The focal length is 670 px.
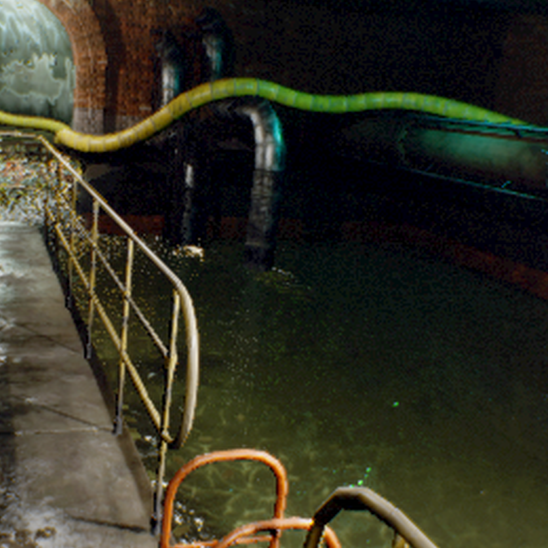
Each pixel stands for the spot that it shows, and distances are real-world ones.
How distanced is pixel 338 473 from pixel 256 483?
6.21 ft

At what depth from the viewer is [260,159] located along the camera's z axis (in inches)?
516

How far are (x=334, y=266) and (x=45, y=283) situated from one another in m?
11.5

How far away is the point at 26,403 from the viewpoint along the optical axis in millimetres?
4357

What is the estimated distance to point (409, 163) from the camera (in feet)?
49.8

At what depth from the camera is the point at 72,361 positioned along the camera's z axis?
16.8ft

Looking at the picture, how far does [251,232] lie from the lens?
13443 millimetres

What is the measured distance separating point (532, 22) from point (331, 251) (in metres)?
6.76

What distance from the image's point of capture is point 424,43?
770 inches

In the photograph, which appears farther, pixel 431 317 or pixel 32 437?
pixel 431 317

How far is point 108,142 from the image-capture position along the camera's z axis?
15.0 m

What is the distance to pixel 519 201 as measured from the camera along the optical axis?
1709cm

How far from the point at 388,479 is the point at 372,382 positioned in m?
4.00

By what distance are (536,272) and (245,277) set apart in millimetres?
5760

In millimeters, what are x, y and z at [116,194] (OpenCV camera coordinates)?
(-3601, -1770, 14827)

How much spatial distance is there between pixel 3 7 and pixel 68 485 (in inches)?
893

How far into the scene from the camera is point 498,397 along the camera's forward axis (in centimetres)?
1521

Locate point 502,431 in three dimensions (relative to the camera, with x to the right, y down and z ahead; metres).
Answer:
(4.68, 3.33, 15.09)

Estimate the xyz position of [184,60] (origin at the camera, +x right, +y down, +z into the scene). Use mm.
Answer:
(-2257, -5148, 16197)
